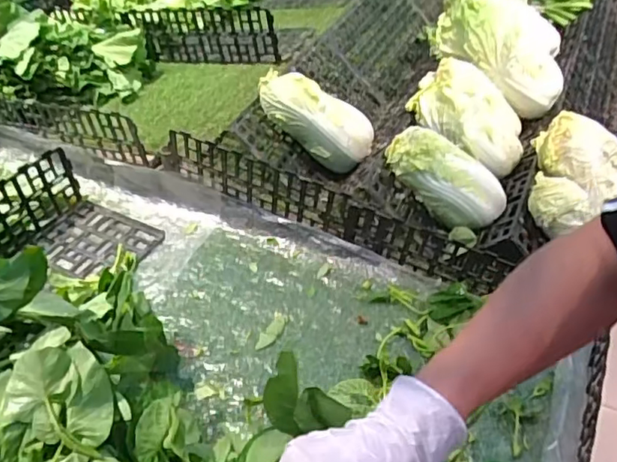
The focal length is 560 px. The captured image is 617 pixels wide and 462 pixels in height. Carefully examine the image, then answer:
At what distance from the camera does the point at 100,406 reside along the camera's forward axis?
519 mm

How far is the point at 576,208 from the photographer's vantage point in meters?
0.761

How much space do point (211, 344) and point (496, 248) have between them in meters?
0.412

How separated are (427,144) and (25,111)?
0.712 m

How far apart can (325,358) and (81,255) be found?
1.390 feet

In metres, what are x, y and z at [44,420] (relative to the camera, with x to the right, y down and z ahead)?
(-0.237, 0.171, 0.495)

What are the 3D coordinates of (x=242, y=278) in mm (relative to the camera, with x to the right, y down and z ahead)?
(-97, 73, 828)

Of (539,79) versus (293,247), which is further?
(539,79)

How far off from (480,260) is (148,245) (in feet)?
1.656

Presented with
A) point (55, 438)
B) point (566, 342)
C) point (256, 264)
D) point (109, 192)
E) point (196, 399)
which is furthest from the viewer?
point (109, 192)

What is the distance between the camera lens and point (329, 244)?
84.8 cm

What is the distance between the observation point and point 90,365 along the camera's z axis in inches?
20.62

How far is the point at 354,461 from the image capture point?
0.316 m

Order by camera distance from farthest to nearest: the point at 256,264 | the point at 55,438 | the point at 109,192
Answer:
the point at 109,192
the point at 256,264
the point at 55,438

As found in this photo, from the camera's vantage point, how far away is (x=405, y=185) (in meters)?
0.845

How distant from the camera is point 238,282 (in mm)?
824

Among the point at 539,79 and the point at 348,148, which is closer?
the point at 348,148

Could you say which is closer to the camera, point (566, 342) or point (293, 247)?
point (566, 342)

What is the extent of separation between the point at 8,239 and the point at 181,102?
0.423m

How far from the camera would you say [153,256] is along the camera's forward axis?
0.871 meters

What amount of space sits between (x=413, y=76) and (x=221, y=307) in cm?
71.5

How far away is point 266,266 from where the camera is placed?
0.844 m

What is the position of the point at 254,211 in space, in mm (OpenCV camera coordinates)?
(-85, -29, 894)
